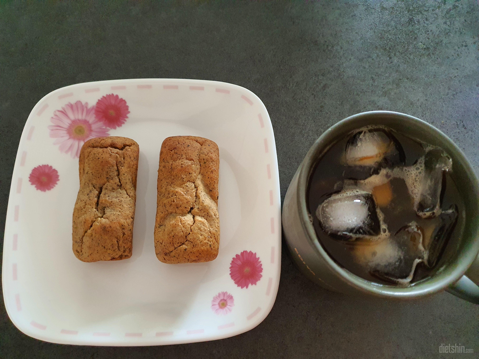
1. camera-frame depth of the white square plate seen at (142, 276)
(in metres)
Roughly 0.241 metres
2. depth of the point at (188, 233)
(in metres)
Roughly 0.230 metres
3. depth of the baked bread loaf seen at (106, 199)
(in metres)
Roughly 0.236 metres
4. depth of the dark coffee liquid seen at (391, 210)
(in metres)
Roughly 0.194 metres
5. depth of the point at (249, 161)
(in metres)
Roughly 0.252 metres
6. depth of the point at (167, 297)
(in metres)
Roughly 0.237 metres
